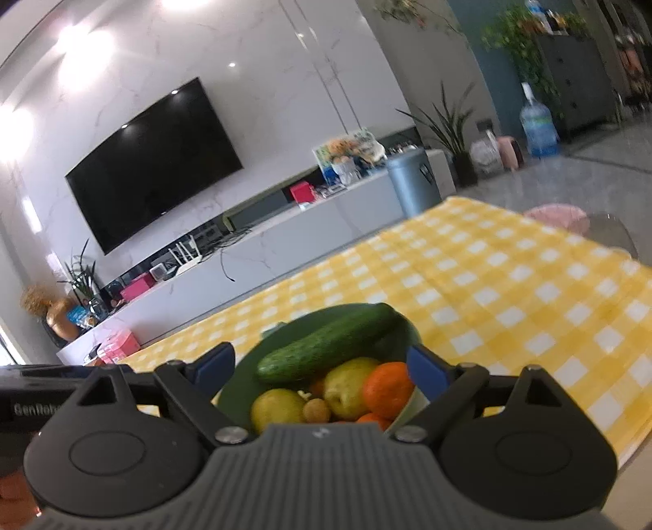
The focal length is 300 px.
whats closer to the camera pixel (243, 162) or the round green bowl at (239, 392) The round green bowl at (239, 392).
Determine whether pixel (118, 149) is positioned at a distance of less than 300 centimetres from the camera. Yes.
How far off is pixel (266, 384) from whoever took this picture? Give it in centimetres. 32.1 centimetres.
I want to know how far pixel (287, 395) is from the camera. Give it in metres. 0.277 metres.
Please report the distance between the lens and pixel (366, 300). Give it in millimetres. 475 millimetres.
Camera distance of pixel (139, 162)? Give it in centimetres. 166.4 centimetres.
